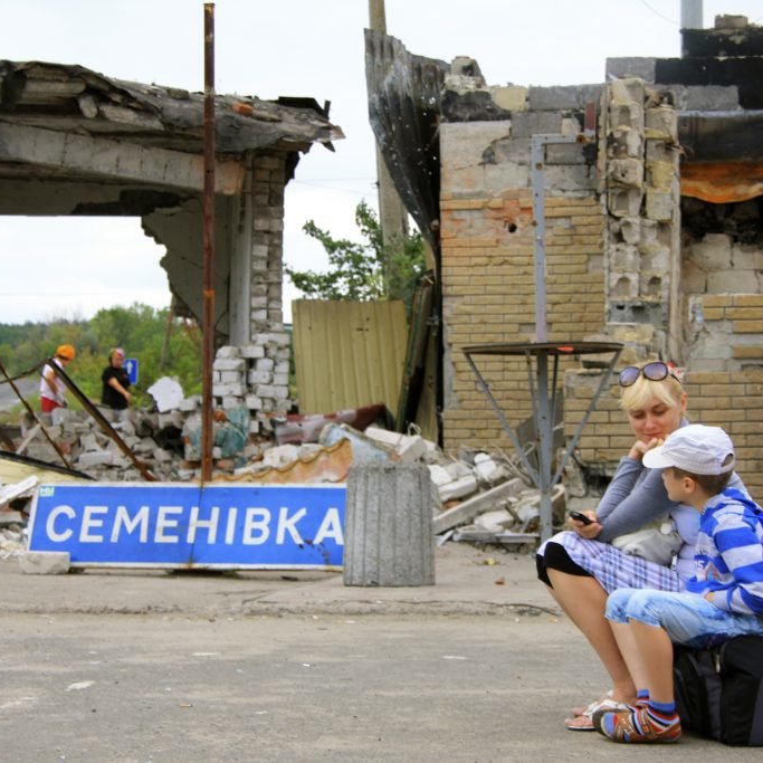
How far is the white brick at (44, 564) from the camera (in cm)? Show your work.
Endpoints: (18, 563), (71, 563)
True size ~ 33.8 cm
Size in the image = 71 - 18 = 53 px
Focal length ~ 1520 px
Depth = focal length * true size / size in the image = 1520 * 33.8 / 53 = 969.4 cm
